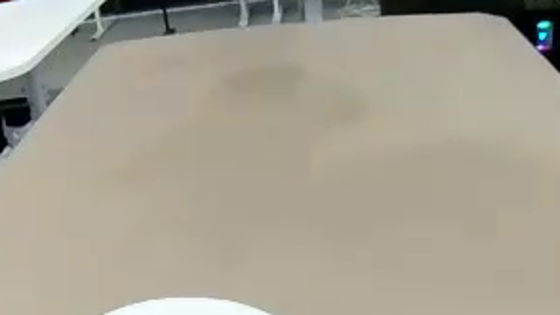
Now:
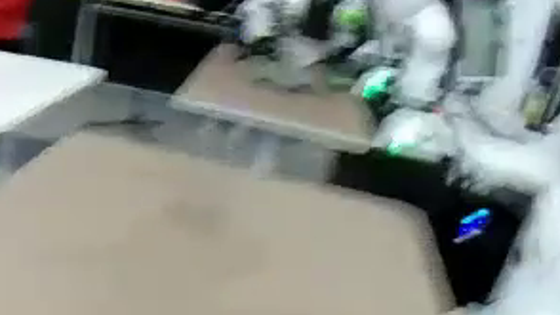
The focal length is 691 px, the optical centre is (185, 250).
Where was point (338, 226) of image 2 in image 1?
[426, 46]
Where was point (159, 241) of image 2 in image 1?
[235, 116]
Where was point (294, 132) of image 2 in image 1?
out of view
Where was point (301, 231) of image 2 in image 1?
[390, 62]
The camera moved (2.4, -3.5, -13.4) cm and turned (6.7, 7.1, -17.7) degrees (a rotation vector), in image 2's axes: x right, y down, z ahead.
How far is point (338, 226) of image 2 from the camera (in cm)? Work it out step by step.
In image 1: (426, 46)
Lens distortion: too large to triangulate
Depth by eye ≈ 97.4 cm
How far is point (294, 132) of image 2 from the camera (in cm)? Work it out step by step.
In image 1: out of view, so can't triangulate
Depth by eye ≈ 193.0 cm
